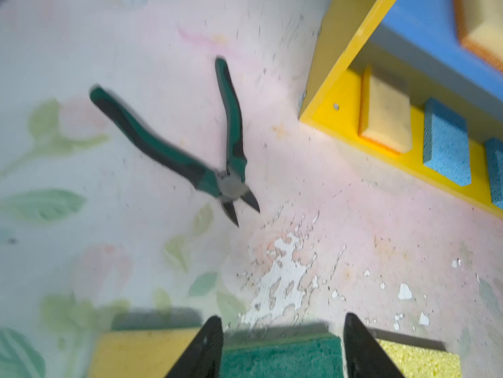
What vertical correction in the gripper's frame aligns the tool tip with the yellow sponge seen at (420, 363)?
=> 16.0 cm down
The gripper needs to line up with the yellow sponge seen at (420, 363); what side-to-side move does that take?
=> 14.3 cm right
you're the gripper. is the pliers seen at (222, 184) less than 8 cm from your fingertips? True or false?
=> false
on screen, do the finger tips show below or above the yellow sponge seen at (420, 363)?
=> above
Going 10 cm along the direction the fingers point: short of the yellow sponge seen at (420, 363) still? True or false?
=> false
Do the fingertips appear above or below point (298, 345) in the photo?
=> above
